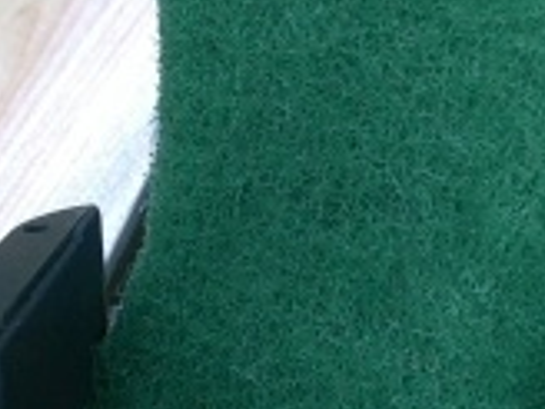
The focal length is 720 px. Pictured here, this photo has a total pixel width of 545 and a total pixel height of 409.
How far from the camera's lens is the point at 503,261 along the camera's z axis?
0.078 m

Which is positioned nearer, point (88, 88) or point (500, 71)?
point (500, 71)

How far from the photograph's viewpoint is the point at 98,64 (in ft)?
0.790

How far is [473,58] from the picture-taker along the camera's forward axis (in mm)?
77

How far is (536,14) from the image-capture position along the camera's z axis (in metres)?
0.077

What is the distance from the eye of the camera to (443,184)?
3.04 inches

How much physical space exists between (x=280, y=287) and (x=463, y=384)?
22 mm

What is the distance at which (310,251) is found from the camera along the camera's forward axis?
79 millimetres

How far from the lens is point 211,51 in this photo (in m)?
0.082

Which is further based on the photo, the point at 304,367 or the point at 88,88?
the point at 88,88

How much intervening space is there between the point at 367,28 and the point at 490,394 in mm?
42

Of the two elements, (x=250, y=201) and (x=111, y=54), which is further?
(x=111, y=54)

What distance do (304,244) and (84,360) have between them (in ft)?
0.107

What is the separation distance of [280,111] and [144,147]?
0.159 meters

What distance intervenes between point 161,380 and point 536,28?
57mm

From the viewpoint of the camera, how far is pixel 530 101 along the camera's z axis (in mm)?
77

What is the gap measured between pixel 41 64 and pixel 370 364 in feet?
0.647

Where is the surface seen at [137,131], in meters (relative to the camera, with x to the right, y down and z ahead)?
(-0.044, -0.024, 0.234)

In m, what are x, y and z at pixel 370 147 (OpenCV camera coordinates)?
(0.011, -0.006, 0.078)

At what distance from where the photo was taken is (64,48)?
243 mm

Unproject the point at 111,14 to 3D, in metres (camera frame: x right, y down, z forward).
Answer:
(-0.055, -0.064, 0.245)
